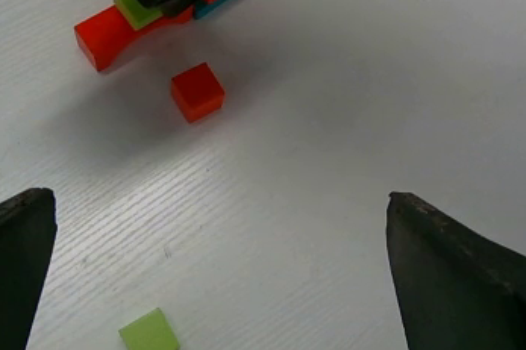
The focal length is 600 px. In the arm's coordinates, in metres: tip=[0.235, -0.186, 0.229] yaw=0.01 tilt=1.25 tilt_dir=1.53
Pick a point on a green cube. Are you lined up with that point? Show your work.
Green cube: pixel (150, 340)
Spot straight below the gripper: (169, 295)
Error right in the picture ≈ -0.009 m
Error up in the picture ≈ -0.026 m
Picture right, in the arm's axes = (cos(yaw), sin(yaw)) = (cos(0.01), sin(0.01)) = (1.000, 0.010)
Picture up, in the arm's axes = (-sin(yaw), cos(yaw)) = (-0.010, 1.000)
Move = error right · picture right + error up · picture up = -0.009 · (1.000, 0.010) + (-0.026) · (-0.010, 1.000) = (-0.009, -0.026) m
New position = tip + move = (0.235, -0.186) + (-0.009, -0.026) = (0.226, -0.212) m
Length of the move = √((-0.009)² + (-0.026)²) = 0.028 m
Lined up (within 0.02 m)? 0.028 ≥ 0.02, so no
